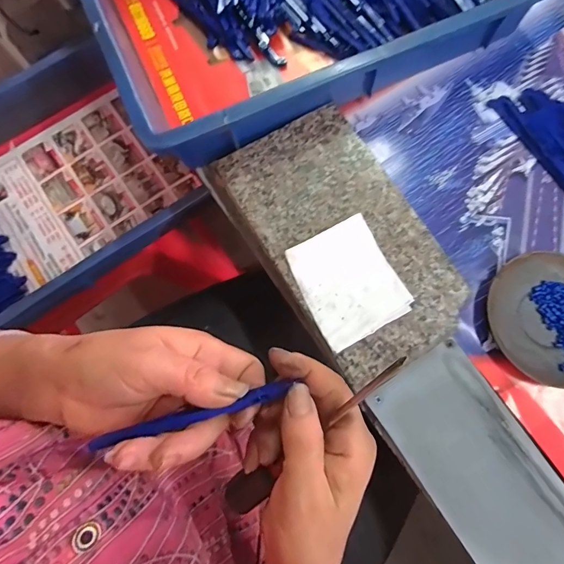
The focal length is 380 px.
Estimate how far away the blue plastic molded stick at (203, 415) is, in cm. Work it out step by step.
Endpoints: (88, 449), (291, 387)
Actual span ≈ 12.3 cm
Span in the image = √((291 − 88)² + (449 − 387)²) = 212 px
Distance = focal length × actual span / span in the image = 380 × 12.3 / 212 = 22.0 cm
